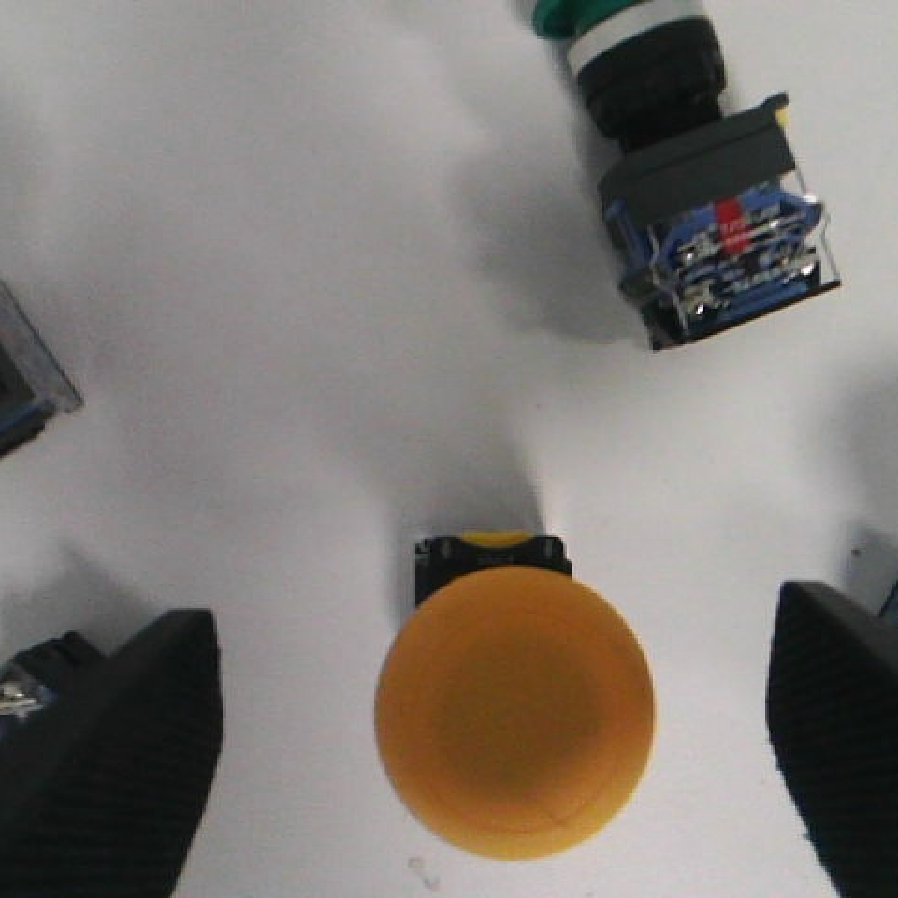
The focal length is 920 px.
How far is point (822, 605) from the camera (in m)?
0.102
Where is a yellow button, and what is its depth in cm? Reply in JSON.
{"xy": [513, 715], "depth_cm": 12.8}
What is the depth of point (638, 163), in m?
0.186
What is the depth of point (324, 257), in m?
0.208
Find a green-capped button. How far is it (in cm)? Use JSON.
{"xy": [700, 188], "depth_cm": 18.5}
